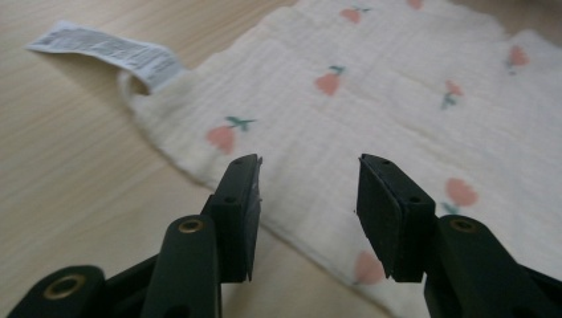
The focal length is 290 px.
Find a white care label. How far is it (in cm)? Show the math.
Location: (147, 58)
Opposite edges: (49, 31), (175, 76)
Apparent size = √((175 - 49)² + (76 - 31)²) = 134 px
Actual size ≈ 8.2 cm
Depth = focal length × actual size / apparent size = 290 × 8.2 / 134 = 17.7 cm
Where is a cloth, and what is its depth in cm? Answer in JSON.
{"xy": [399, 81], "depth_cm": 20.2}
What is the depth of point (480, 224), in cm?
6.7
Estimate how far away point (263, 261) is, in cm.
13.0
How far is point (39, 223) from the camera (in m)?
0.122
